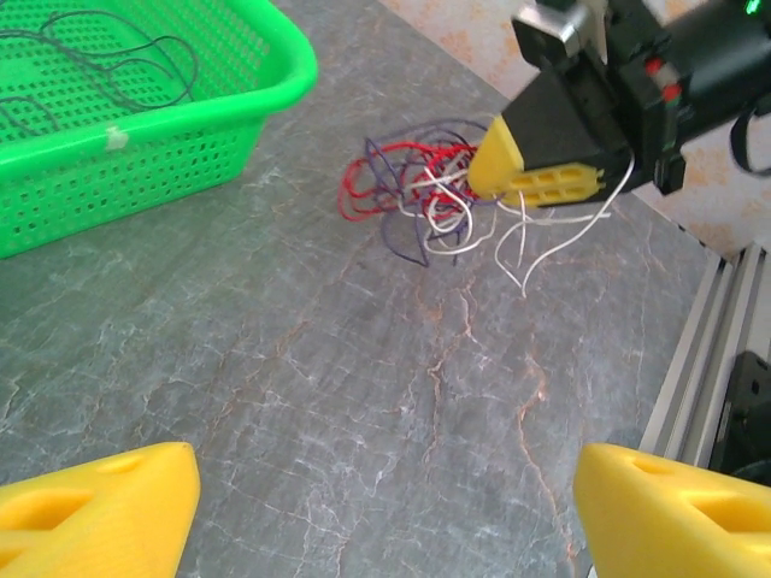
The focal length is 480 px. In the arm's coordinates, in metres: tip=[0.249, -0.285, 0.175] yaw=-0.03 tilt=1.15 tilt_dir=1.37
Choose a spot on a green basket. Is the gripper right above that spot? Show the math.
Green basket: pixel (113, 163)
Going straight down, the gripper lands at: (262, 575)
Error right in the picture ~ -0.111 m
Error up in the picture ~ 0.165 m
Picture right, in the arm's axes = (cos(yaw), sin(yaw)) = (cos(-0.03), sin(-0.03)) = (1.000, -0.030)
Picture up, in the arm's axes = (-sin(yaw), cos(yaw)) = (0.030, 1.000)
Move = error right * picture right + error up * picture up = -0.111 * (1.000, -0.030) + 0.165 * (0.030, 1.000) = (-0.106, 0.168) m
Target = tip + move = (0.249, -0.285) + (-0.106, 0.168) = (0.143, -0.117) m
Distance to move = sqrt((-0.106)**2 + 0.168**2) = 0.199 m
Lined up (within 0.02 m)? 0.199 >= 0.02, so no
